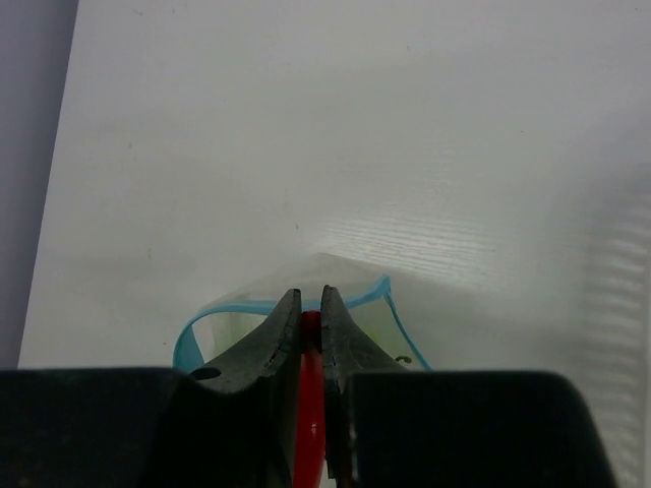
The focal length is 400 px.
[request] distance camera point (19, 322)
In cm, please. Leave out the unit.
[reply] 54.3
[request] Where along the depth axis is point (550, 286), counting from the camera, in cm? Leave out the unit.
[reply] 25.2
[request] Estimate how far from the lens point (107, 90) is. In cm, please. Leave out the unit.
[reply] 48.0
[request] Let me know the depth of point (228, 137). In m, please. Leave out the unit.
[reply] 0.385
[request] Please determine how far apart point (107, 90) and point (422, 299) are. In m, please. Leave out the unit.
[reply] 0.446
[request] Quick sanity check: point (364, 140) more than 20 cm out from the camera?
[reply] Yes.
